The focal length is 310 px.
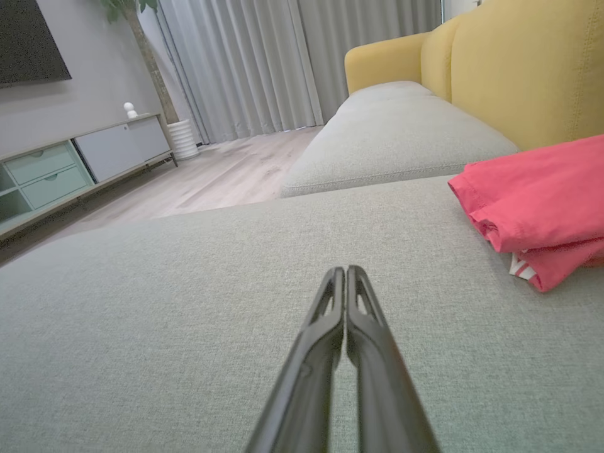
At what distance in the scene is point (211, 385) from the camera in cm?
20.3

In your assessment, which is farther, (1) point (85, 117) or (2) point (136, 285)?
(1) point (85, 117)

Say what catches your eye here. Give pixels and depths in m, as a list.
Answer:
- garment (600,202): 0.194 m

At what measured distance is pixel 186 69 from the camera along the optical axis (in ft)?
12.458

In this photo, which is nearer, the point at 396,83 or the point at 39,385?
the point at 39,385

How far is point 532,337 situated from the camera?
0.168 m

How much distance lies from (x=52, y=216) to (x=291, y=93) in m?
2.501

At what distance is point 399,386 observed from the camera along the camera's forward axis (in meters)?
0.057

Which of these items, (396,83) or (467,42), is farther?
(396,83)

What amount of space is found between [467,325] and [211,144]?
417.2 centimetres

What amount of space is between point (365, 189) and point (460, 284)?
265 mm

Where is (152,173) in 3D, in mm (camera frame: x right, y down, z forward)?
(-1367, -477, 3093)

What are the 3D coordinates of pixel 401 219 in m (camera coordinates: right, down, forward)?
(0.107, -0.008, 0.325)

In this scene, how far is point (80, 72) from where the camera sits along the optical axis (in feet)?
8.922

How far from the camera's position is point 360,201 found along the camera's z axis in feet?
1.306

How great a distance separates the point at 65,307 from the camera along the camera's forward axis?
0.338 metres

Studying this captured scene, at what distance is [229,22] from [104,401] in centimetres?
400.9

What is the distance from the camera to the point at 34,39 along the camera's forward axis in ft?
7.614
